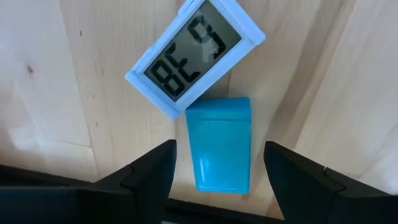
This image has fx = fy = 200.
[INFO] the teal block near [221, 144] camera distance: 106 millimeters.
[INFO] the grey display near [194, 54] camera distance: 91 millimeters.
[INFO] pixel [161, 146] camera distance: 96 millimeters.
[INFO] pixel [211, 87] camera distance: 112 millimeters.
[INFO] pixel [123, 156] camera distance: 148 millimeters.
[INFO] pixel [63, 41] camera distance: 112 millimeters.
